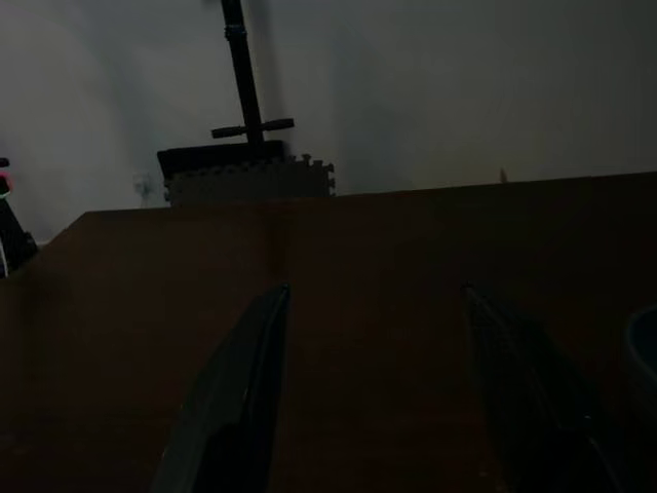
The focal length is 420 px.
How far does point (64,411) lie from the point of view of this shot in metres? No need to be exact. 0.29 meters
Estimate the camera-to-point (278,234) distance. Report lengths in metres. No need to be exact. 0.49 meters
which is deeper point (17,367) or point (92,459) point (17,367)
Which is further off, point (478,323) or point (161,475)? point (478,323)
